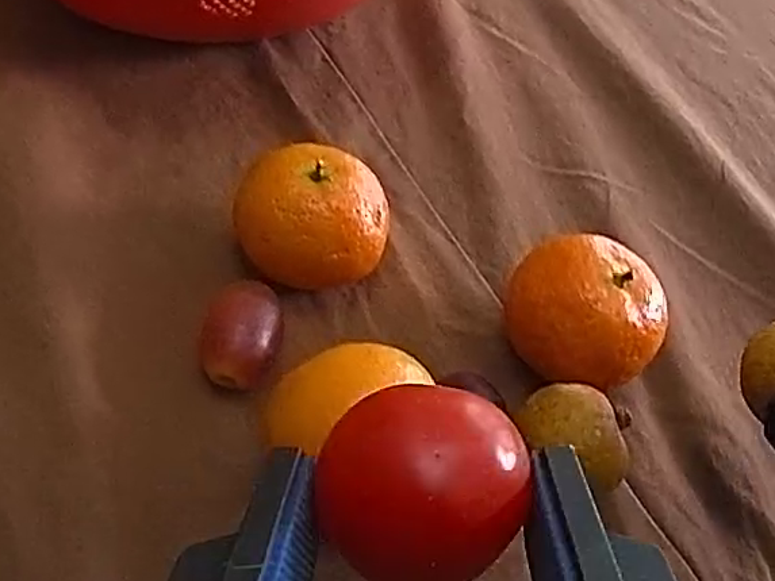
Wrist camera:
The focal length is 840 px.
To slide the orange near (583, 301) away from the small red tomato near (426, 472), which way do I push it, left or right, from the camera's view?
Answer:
Right.
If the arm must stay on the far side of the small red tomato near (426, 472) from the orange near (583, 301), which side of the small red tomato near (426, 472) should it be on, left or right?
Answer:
Left.
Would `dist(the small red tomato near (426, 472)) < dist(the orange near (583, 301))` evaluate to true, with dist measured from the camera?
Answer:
Yes.
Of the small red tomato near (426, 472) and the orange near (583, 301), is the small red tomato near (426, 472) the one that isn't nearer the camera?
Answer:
No.
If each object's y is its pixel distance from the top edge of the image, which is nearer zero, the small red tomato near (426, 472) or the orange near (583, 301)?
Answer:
The orange.
